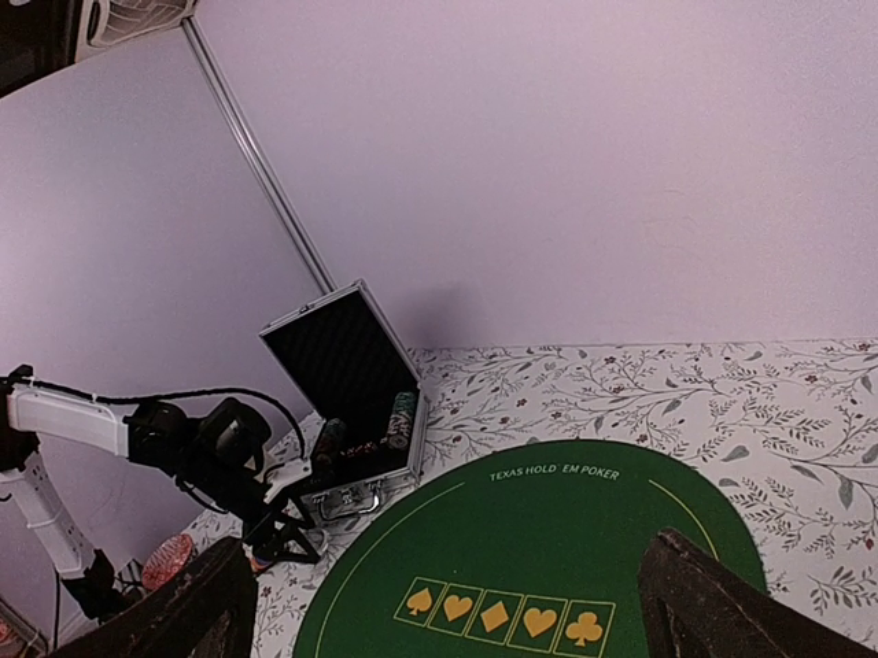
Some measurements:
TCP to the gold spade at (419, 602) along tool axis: 20.7 cm.
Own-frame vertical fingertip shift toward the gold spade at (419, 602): Down.
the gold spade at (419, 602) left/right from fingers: Left: 2.4 cm.
